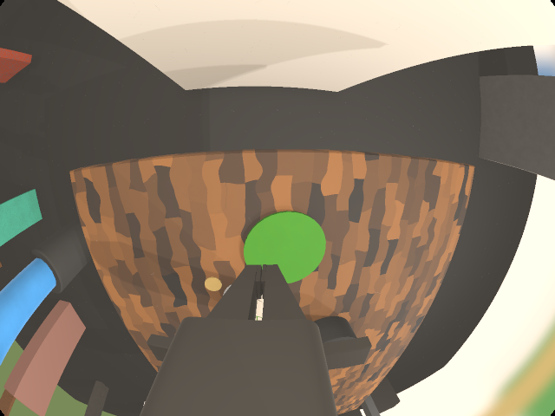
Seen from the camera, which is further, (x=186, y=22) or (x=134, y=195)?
(x=186, y=22)

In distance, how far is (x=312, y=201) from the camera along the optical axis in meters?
0.24

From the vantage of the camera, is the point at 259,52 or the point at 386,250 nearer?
the point at 386,250

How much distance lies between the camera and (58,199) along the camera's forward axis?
30.16 inches

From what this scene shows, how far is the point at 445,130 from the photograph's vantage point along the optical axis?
1.01 metres

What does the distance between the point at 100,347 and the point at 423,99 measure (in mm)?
3128

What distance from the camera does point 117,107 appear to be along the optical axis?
71.0 cm

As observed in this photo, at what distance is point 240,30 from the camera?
1.018ft

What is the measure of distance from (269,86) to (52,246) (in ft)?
2.96

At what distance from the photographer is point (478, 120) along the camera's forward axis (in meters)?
1.02

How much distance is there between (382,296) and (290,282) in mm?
191

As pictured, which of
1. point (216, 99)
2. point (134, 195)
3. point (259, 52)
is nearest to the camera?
point (134, 195)

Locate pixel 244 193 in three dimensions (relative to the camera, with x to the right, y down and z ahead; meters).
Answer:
(-0.035, -0.016, 0.230)

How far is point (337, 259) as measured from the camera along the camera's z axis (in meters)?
0.28

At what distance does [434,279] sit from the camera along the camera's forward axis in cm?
35.1

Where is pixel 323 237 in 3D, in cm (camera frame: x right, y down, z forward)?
(5.8, 3.6, 25.9)

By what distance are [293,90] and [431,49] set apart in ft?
2.09
